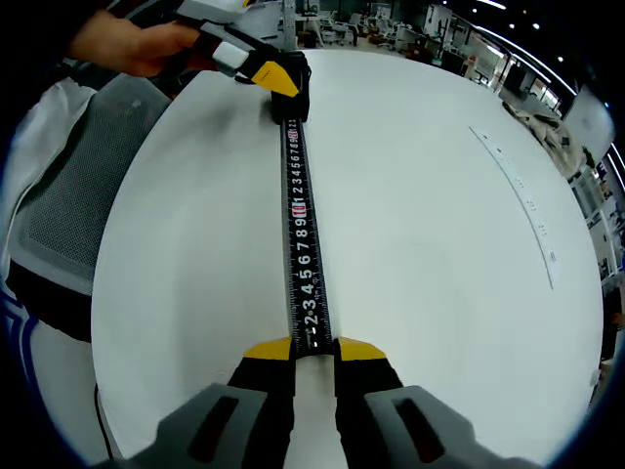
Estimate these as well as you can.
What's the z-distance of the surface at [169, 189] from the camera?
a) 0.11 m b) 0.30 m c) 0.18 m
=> c
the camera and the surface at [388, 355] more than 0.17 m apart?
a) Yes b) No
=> b
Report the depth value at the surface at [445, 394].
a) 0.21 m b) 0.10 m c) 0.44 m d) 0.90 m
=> b
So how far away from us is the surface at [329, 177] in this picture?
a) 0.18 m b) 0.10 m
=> a
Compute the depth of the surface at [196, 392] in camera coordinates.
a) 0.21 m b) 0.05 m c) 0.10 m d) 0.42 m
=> c
